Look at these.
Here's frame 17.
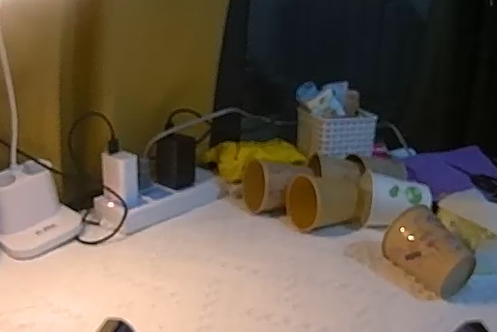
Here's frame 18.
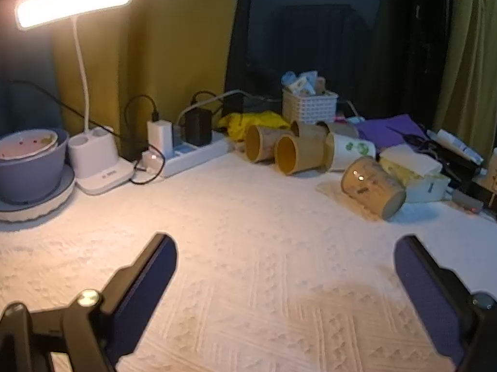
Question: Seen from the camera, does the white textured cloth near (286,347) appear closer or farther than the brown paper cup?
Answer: closer

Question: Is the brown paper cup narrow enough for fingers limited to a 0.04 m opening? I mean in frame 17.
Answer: No.

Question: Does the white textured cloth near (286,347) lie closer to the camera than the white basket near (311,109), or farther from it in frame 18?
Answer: closer

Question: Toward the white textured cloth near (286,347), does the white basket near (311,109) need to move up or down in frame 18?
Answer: down

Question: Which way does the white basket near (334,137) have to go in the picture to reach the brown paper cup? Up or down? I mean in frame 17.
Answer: down

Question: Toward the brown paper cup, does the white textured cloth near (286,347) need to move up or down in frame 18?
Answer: up

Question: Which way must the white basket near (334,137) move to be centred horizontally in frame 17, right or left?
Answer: left

